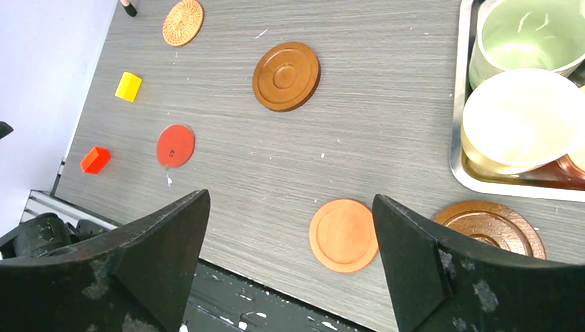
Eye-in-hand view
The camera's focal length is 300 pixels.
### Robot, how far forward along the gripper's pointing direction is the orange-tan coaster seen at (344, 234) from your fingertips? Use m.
About 0.090 metres

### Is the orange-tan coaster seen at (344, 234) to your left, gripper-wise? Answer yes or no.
No

